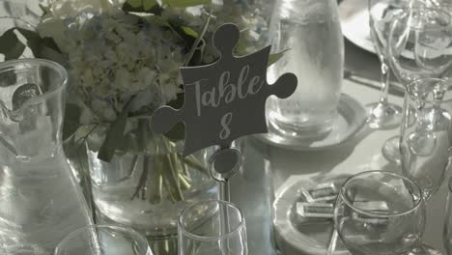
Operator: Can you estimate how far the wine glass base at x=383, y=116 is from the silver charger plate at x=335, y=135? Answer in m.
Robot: They're about 0.111m apart.
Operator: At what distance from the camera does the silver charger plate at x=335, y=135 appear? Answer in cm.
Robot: It's roughly 162.6cm from the lens.
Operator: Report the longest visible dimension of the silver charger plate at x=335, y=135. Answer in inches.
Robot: It's 6.6in long.
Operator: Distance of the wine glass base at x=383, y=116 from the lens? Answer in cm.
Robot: Depth: 168.7cm.
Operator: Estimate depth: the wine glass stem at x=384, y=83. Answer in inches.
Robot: Close to 67.4in.
